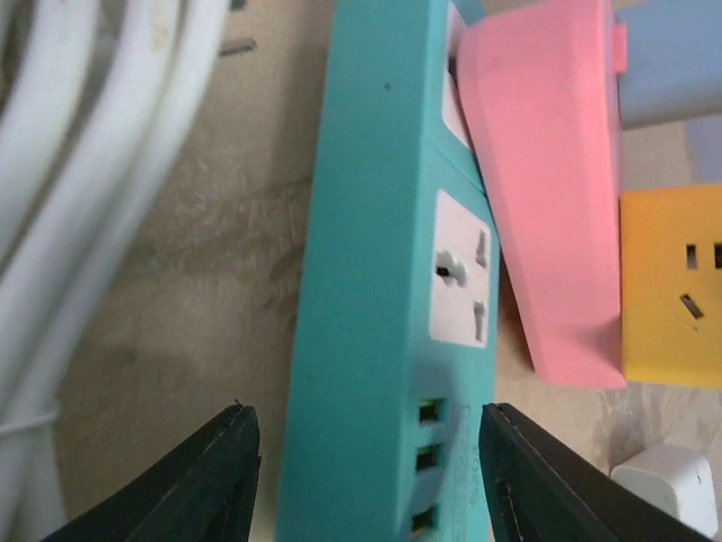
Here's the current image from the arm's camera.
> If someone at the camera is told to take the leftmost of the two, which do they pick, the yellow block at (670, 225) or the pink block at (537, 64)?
the pink block
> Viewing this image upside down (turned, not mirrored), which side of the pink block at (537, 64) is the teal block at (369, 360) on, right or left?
right
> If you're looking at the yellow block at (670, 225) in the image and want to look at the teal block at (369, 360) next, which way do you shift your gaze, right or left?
left
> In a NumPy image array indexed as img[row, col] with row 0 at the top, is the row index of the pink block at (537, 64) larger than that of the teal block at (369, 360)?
no
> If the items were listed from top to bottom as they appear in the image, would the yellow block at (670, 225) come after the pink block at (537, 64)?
yes
